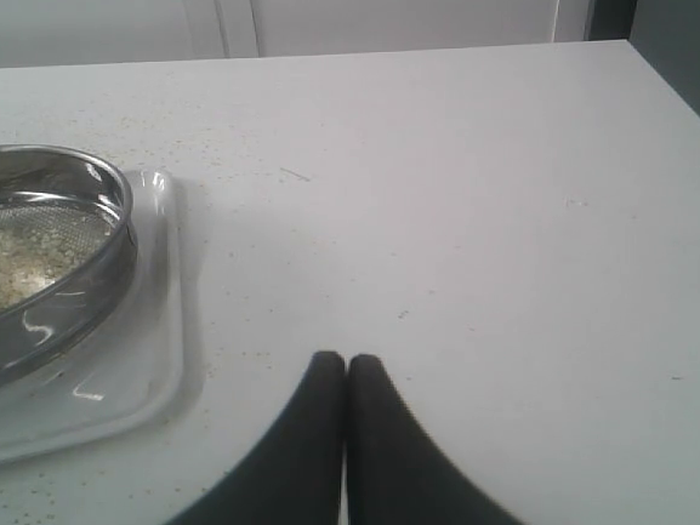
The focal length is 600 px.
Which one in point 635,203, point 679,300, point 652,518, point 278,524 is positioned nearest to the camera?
point 278,524

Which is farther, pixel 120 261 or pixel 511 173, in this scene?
pixel 511 173

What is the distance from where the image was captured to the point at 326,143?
1.727ft

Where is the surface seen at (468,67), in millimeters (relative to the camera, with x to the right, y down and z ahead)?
(128, -211, 640)

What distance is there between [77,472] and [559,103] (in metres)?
0.489

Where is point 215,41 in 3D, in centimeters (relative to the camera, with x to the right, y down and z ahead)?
(-19.4, -31.8, 85.2)

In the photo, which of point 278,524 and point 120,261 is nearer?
point 278,524

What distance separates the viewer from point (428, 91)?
1.967 feet

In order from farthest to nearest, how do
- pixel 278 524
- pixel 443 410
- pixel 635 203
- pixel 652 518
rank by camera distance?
pixel 635 203 → pixel 443 410 → pixel 652 518 → pixel 278 524

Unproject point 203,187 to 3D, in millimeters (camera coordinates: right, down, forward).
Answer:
(-119, -61, 481)

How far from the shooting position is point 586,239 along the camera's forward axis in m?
0.401

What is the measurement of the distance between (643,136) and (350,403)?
0.492 meters

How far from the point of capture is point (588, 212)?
1.393 ft

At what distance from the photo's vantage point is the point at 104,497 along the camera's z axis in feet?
0.913

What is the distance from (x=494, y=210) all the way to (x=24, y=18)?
78.0 cm

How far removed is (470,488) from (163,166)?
484mm

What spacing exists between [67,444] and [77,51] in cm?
75.5

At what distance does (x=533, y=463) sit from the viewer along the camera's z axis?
27.9cm

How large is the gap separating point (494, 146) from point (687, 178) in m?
0.145

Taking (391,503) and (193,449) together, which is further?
(193,449)

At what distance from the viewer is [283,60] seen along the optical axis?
0.689 meters

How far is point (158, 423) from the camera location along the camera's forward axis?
308mm

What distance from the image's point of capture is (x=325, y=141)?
1.740 feet
